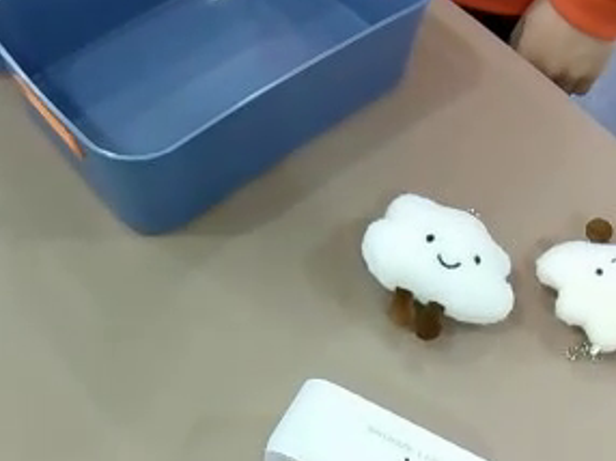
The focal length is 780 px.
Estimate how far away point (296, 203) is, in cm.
53.4
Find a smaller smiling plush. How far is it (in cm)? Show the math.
Pixel: (442, 266)
Opposite edges: (404, 194), (467, 321)
Size in the image = sqrt((467 - 404)^2 + (321 - 194)^2) = 142 px
Actual size: about 9.0 cm
Depth = focal length * actual size / size in the image = 780 * 9.0 / 142 = 49.4 cm
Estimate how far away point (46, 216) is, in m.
0.538
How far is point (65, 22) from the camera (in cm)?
56.1
